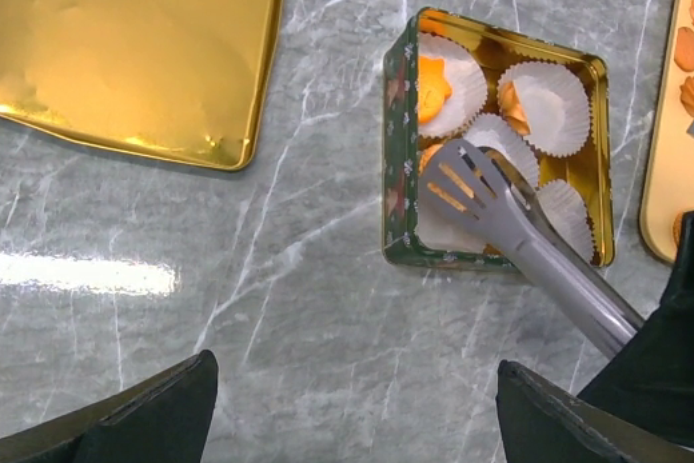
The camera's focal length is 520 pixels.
1. To place a cup beside the paper cups on the side away from the golden lid, should it go right or left of the paper cups in the image?
[A] left [B] right
B
2. For the paper cups to come late in a sideways sweep across the picture, which side should the sweep start on, right or left?
[A] left [B] right
A
